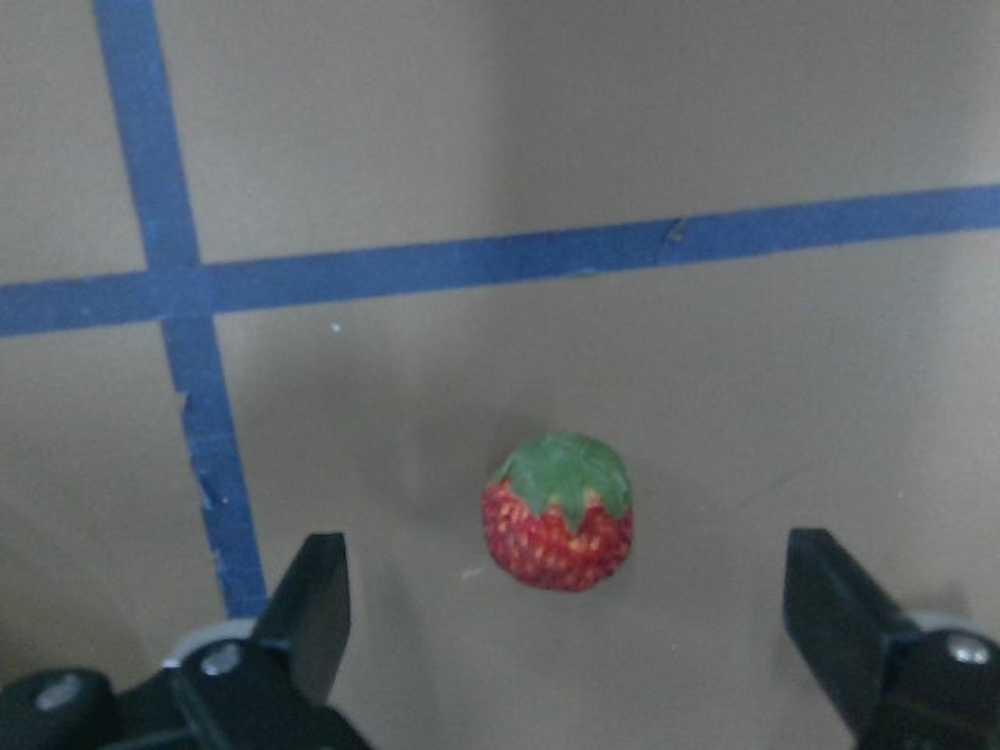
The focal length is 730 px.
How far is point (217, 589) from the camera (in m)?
0.161
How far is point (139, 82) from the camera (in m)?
0.127
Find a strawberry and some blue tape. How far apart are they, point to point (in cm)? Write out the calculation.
Strawberry: pixel (557, 500), depth ≈ 14.1 cm
Blue tape: pixel (178, 297), depth ≈ 14.0 cm
Gap in the image plane ≈ 8.2 cm
Depth gap = 14.1 - 14.0 = 0.1 cm
Straight-line distance = sqrt(gap in the image plane^2 + depth gap^2) = sqrt(8.2^2 + 0.1^2) = 8.2 cm
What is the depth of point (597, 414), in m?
0.164
